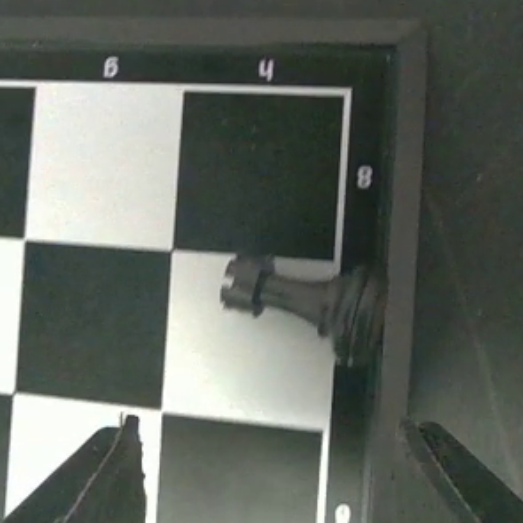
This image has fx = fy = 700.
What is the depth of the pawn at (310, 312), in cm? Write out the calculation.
Actual size ~ 2.9 cm
Edges: (224, 304), (381, 319)
Size in pixels = sqrt((381 - 224)**2 + (319 - 304)**2) = 158 px
Distance from the camera = focal length * actual size / size in pixels = 700 * 2.9 / 158 = 12.8 cm
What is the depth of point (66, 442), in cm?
13.8
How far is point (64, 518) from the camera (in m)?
0.065
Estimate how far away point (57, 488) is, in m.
0.072
